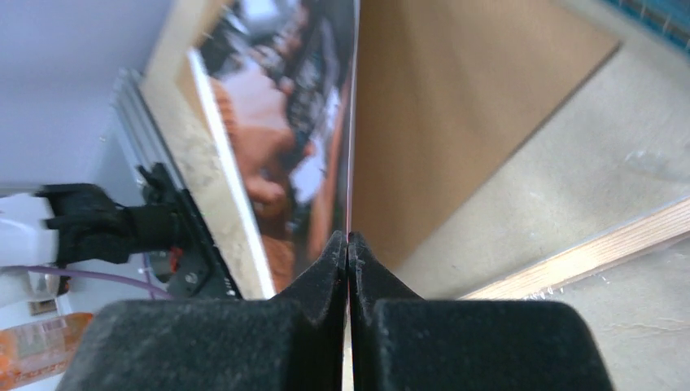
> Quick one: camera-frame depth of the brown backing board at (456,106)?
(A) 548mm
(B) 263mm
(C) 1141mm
(B)
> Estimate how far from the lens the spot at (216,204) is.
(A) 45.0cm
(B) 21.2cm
(A)
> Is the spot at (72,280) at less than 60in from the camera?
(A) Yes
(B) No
(A)
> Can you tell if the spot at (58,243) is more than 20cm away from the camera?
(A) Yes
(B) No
(A)
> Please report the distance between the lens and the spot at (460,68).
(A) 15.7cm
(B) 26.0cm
(B)
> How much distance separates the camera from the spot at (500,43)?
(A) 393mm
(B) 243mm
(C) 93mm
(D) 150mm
(B)
